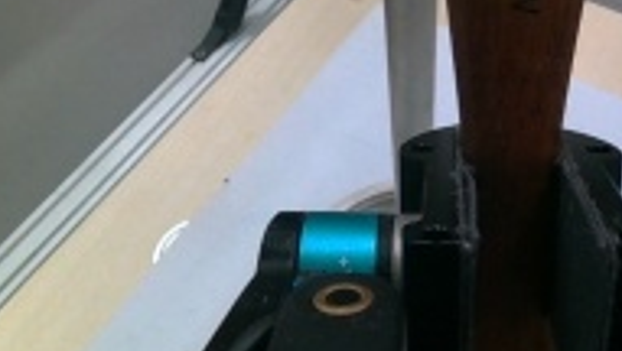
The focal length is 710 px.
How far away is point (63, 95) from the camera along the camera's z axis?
55.80 inches

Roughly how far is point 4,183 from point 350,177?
3.271 feet

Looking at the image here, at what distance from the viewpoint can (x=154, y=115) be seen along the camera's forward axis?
1.355 m

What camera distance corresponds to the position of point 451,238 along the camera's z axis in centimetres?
7.5

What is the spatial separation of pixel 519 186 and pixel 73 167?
129.8cm

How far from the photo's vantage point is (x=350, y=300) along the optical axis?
0.228 feet

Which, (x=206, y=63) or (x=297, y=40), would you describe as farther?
(x=206, y=63)

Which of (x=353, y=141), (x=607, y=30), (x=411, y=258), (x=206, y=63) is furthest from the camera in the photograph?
(x=206, y=63)

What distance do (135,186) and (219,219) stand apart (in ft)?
0.258

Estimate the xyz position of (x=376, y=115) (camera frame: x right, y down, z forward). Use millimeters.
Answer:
(48, -43, 505)

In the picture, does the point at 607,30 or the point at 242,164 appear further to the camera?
the point at 607,30

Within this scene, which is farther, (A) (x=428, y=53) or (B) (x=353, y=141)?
(B) (x=353, y=141)

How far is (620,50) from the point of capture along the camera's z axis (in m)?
0.525

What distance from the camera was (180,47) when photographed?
1455mm

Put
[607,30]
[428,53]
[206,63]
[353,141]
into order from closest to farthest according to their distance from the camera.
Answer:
[428,53] → [353,141] → [607,30] → [206,63]

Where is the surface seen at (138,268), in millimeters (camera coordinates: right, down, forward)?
(-106, 58, 475)

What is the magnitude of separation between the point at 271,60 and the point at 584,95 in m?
0.242

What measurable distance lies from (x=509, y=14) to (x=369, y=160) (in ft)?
1.315

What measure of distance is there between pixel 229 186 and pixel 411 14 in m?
0.272

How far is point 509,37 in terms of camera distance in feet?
0.276

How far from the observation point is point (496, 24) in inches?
3.29

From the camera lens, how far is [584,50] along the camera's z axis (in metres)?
0.529

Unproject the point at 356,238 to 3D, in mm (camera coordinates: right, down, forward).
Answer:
(5, 7, 81)
